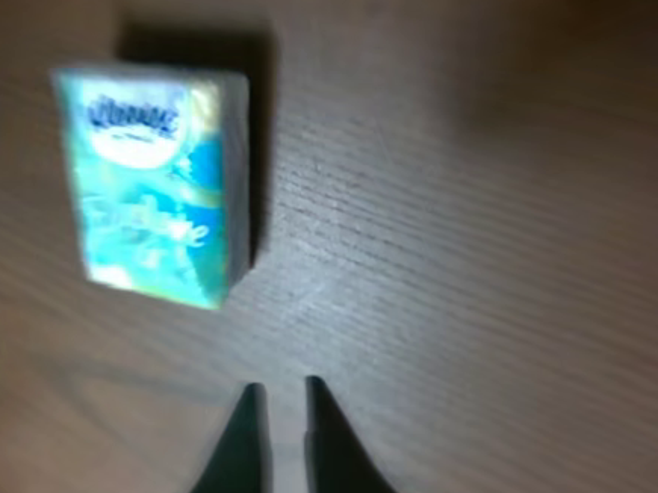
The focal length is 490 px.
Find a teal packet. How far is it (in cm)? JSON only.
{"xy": [153, 132], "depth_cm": 13.8}
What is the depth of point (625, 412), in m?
0.157
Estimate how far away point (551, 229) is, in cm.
14.2
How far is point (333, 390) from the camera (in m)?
0.195
